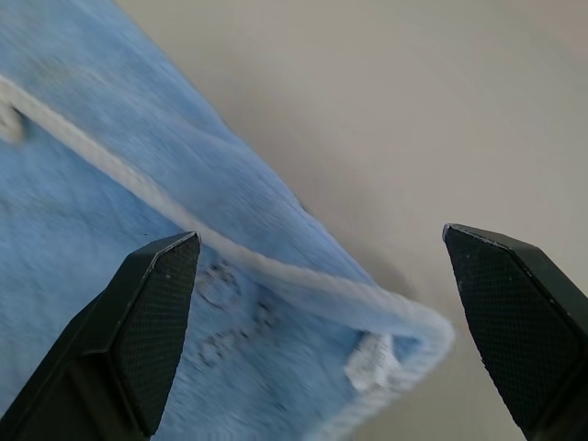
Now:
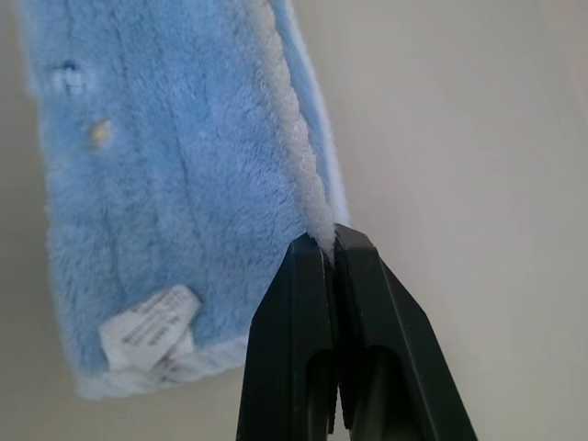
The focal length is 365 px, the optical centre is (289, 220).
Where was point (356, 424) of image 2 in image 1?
on the gripper
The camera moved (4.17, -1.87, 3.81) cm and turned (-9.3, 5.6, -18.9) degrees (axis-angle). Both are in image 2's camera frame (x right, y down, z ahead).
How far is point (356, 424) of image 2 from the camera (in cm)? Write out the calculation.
Match in image 1: it moves with the camera, so can't triangulate
Estimated depth ≈ 6.6 cm
